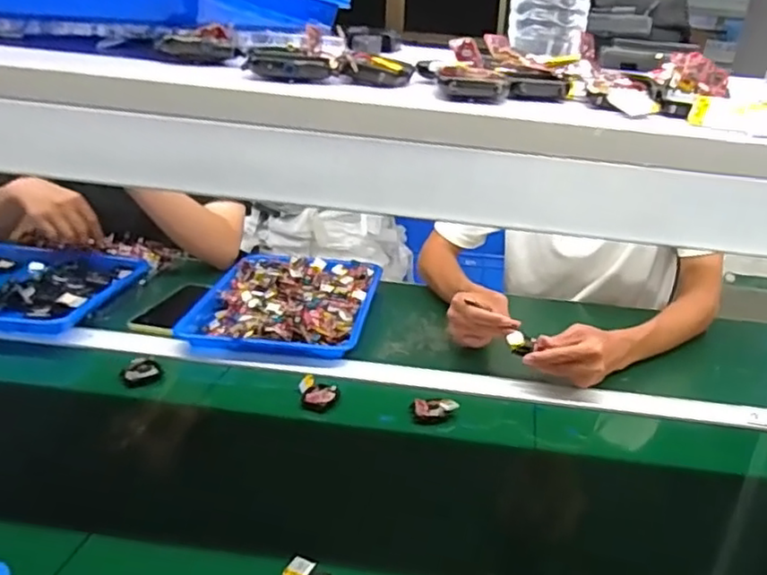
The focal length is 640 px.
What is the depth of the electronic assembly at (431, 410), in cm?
79.3
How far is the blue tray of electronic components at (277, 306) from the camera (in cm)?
99.5
